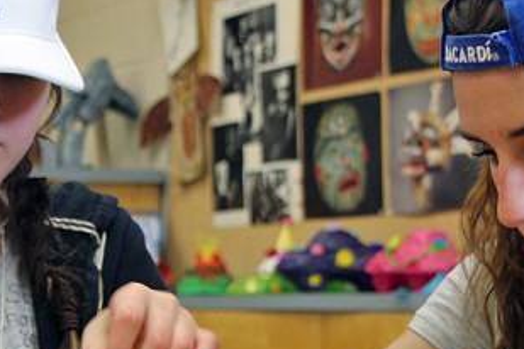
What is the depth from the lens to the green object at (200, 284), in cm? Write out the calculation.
Edge pixels: (177, 283), (228, 286)
Real span across the line of sight ≈ 14.6 cm
Apparent span = √((228 − 177)² + (286 − 283)²) = 51 px
Focal length ≈ 1200 px
Distance from the camera = focal length × real span ÷ apparent span = 1200 × 14.6 ÷ 51 = 343.5 cm
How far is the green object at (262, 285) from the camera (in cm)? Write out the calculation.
Edge pixels: (227, 289), (294, 286)
Real span across the line of sight ≈ 17.0 cm
Apparent span = √((294 − 227)² + (289 − 286)²) = 67 px
Distance from the camera = focal length × real span ÷ apparent span = 1200 × 17.0 ÷ 67 = 304.5 cm
